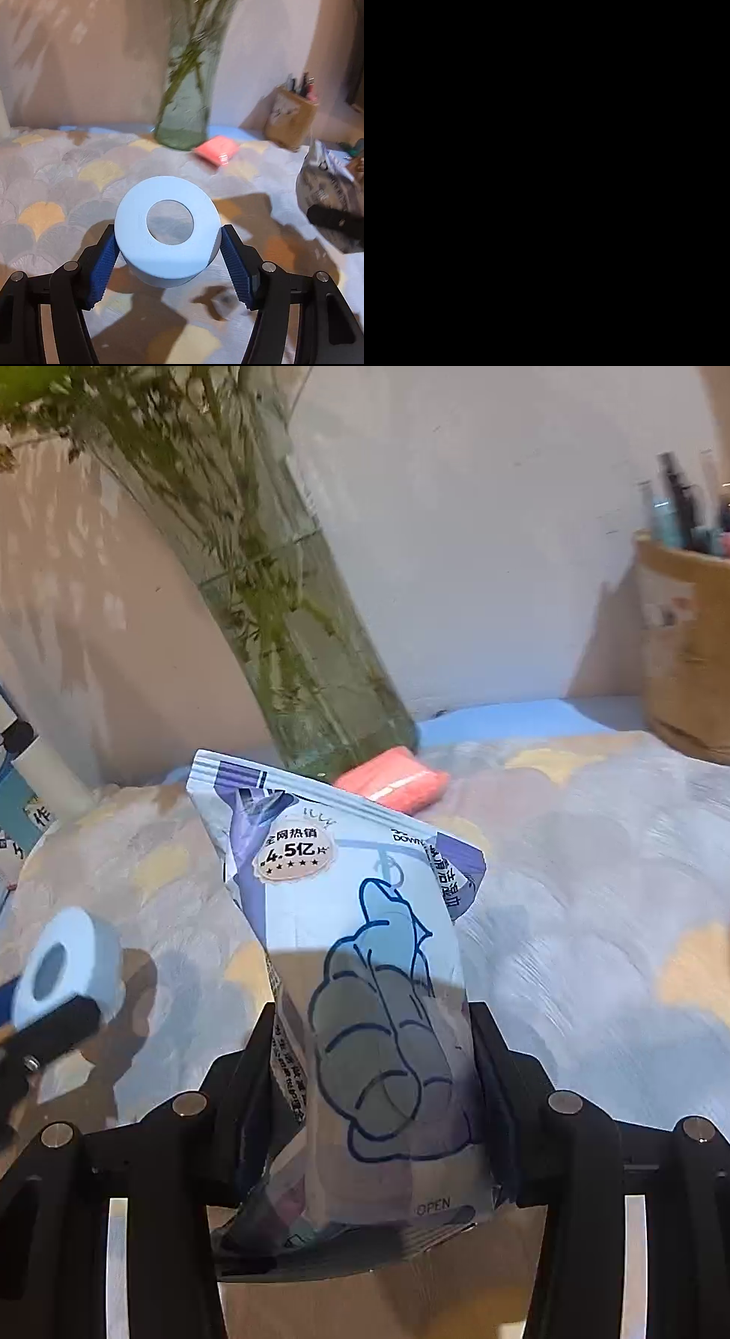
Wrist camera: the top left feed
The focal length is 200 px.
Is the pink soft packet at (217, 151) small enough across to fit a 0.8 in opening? nope
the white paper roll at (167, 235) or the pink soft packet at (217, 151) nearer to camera white paper roll
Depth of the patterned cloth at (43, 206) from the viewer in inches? 7
